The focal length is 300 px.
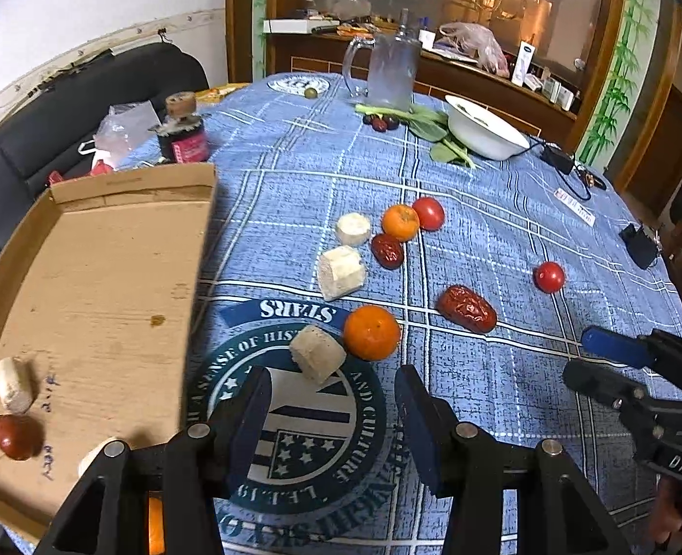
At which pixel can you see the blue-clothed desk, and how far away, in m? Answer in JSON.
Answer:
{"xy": [518, 208], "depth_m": 0.316}

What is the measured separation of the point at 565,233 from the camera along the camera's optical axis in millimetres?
311

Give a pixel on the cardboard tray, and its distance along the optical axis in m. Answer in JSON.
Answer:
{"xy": [102, 277], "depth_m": 0.185}

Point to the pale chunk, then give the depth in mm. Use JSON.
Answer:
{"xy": [316, 352], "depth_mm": 157}

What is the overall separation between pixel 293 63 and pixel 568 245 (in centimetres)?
119.6

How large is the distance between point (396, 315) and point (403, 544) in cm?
14.8

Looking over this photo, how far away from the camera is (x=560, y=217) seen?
1.084 feet

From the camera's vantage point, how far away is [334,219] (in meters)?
0.27

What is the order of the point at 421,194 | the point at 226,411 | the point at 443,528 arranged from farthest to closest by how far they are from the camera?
1. the point at 421,194
2. the point at 443,528
3. the point at 226,411

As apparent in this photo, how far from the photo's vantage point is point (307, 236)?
9.75 inches

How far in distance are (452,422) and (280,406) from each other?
10.9 centimetres

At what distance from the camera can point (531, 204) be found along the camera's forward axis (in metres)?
0.33

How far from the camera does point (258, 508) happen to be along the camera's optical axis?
0.12m

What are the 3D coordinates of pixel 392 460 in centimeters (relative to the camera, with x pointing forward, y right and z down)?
(14.3, 2.9, 10.0)

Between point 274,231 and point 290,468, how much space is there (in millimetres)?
183

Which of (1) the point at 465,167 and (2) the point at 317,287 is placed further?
(1) the point at 465,167

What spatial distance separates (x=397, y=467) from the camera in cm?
14.0

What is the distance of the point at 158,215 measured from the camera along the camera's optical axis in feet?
0.79

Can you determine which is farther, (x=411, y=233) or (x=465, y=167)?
(x=465, y=167)

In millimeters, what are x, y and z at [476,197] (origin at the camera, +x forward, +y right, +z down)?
(307, 152, -91)
